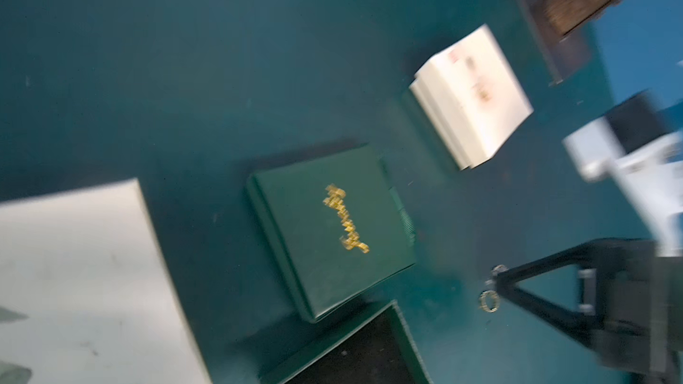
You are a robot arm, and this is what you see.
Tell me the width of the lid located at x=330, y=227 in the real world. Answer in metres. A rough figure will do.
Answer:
0.09 metres
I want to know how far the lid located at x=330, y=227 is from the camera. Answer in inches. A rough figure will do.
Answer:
7 inches
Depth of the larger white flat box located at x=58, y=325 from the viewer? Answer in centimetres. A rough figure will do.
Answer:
11 centimetres
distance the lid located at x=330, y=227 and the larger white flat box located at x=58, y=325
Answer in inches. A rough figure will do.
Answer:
4 inches
